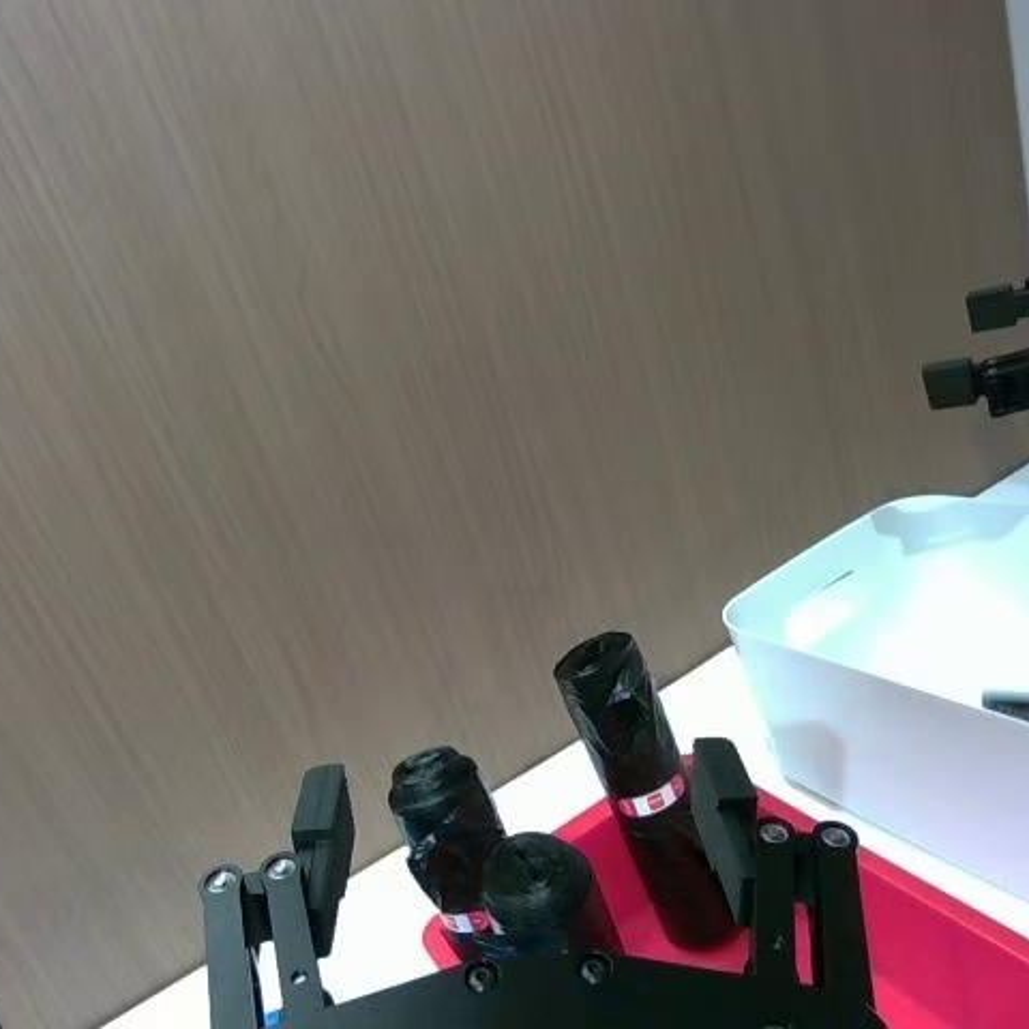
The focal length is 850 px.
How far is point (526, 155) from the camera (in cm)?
55.9
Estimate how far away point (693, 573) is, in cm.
66.6
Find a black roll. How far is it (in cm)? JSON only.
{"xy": [603, 676], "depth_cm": 39.2}
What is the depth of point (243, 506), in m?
0.51
